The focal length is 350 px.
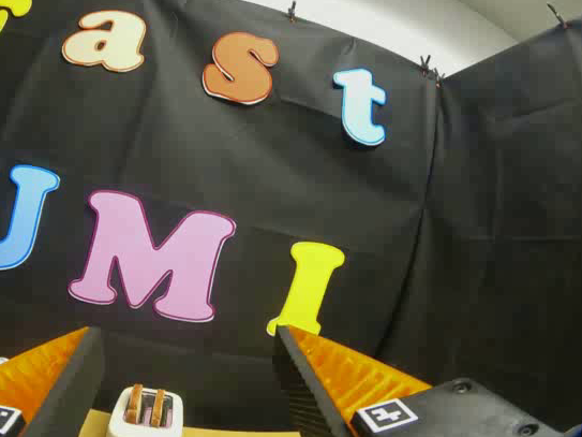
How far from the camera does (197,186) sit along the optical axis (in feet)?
2.617

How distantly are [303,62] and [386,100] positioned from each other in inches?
11.58

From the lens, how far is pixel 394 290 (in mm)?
1002

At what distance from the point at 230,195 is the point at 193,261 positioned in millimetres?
199

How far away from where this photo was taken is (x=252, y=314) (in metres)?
0.831

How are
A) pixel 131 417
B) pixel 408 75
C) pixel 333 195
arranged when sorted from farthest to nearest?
pixel 408 75 > pixel 333 195 > pixel 131 417

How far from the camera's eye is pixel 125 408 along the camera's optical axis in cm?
47.6

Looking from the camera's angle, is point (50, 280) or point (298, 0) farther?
point (298, 0)

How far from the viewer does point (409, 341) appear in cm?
96.8

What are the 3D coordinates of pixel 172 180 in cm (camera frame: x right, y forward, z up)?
(-27.3, 77.4, 9.9)

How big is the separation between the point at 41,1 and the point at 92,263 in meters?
0.903

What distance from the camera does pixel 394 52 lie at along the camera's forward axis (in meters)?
1.123

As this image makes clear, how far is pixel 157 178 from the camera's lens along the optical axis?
76.0 centimetres

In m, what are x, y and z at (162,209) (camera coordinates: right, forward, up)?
(-0.291, 0.761, 0.020)

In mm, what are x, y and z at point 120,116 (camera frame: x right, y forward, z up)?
(-398, 733, 280)

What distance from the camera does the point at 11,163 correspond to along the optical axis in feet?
2.038

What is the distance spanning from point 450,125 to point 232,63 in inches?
29.40

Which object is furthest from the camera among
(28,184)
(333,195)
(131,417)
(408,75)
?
(408,75)

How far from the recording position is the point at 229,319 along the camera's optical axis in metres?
0.808

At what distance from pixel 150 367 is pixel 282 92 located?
0.874m

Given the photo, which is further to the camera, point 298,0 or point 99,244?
point 298,0

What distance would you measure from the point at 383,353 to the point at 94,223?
0.916m

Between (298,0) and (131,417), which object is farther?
(298,0)
